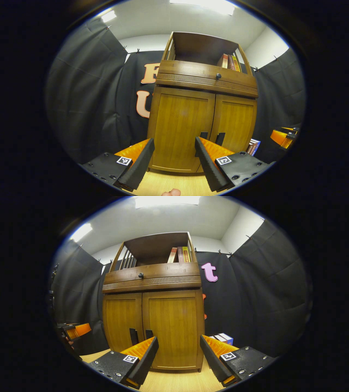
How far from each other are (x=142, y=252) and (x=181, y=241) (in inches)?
17.38

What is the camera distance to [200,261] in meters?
0.982

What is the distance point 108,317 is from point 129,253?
0.737 meters

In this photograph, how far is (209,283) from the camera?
91.2cm

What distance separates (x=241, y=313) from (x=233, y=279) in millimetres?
481

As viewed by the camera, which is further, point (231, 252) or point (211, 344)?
point (231, 252)

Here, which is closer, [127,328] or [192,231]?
[127,328]

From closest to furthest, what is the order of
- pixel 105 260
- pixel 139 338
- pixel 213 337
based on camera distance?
pixel 139 338 < pixel 213 337 < pixel 105 260

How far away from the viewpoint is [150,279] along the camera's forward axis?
410 millimetres

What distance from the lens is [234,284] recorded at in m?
0.872

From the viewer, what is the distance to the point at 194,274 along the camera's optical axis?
405 mm

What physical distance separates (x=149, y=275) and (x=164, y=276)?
7.9cm

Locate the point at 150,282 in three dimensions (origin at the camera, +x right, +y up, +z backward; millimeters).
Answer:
(-122, 77, -407)

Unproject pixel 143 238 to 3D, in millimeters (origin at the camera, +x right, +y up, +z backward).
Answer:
(-292, 599, -598)

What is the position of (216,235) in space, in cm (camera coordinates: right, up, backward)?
(107.0, 176.5, -152.7)

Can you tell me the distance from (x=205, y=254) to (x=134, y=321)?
1180 millimetres

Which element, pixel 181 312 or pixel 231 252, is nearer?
pixel 181 312

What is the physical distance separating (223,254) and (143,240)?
1073 millimetres

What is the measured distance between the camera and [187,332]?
14.11 inches

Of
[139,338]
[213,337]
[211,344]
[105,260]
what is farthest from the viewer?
[105,260]

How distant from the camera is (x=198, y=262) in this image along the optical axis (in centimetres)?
98.3

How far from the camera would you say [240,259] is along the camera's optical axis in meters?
0.827

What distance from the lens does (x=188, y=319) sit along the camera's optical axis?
14.58 inches
